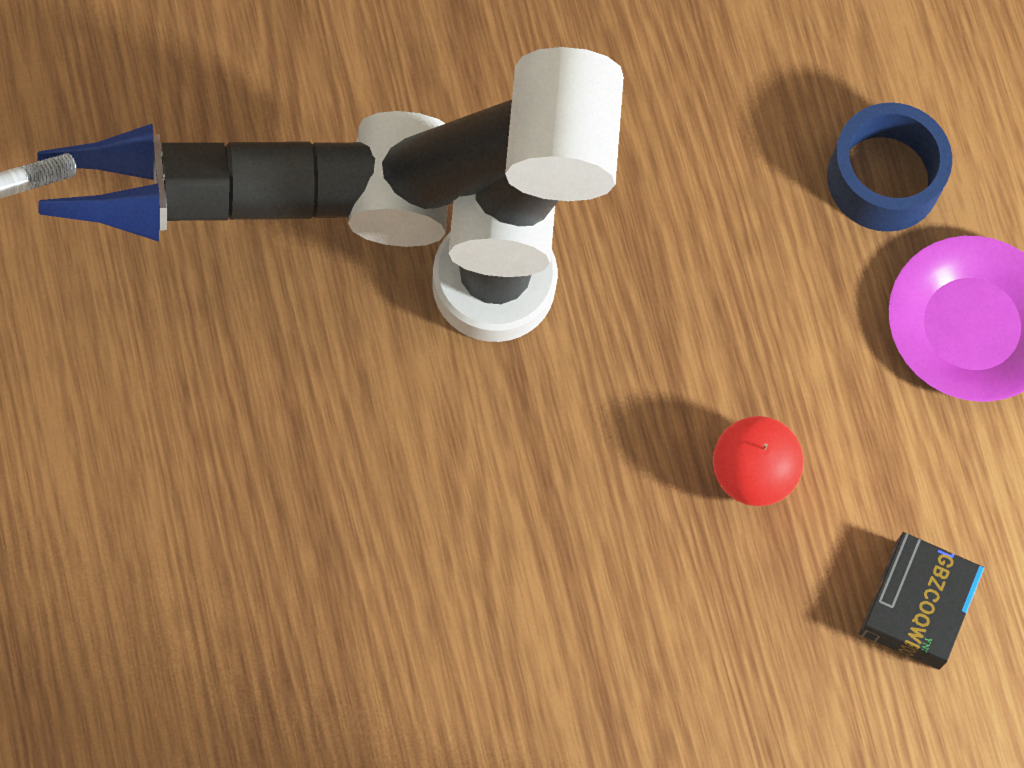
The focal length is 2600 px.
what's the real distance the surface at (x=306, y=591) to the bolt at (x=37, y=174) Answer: My estimate is 39 cm.
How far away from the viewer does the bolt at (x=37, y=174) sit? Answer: The bolt at (x=37, y=174) sits about 202 cm away.
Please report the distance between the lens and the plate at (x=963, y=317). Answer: Close to 216 cm.
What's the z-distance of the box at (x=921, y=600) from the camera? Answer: 205 cm, roughly.
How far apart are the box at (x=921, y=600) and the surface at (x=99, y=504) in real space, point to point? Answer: Around 65 cm, point to point.
